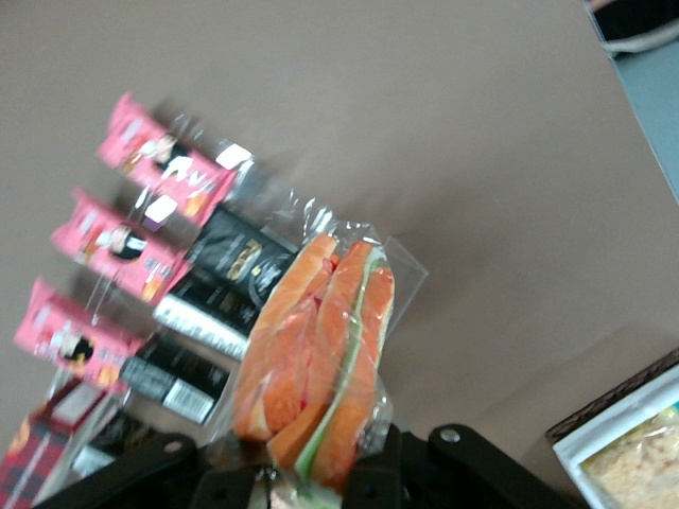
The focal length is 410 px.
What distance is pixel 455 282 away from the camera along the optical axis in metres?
0.444

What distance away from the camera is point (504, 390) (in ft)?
1.550

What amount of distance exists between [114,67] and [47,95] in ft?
0.236

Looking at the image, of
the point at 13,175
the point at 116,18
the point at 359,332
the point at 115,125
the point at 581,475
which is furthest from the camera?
the point at 581,475

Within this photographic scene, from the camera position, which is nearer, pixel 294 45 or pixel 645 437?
pixel 294 45

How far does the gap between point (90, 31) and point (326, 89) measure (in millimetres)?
228

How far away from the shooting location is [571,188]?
428 millimetres

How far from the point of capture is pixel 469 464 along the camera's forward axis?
0.306ft

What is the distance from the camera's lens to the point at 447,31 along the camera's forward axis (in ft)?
1.292

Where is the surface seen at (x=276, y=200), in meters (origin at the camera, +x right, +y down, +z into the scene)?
(-0.069, -0.055, 0.419)

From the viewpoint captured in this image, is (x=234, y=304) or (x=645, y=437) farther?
(x=645, y=437)

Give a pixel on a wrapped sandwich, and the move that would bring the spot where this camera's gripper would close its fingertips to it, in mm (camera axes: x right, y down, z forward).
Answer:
(319,354), offset (3, -24, -34)

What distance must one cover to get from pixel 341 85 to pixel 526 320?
1.058 ft

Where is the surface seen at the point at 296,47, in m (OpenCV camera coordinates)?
(-0.046, -0.201, 0.392)

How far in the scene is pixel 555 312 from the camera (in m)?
0.455

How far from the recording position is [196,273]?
0.322 meters

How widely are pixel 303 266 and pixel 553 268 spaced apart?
1.228 feet

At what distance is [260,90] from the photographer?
0.398 metres
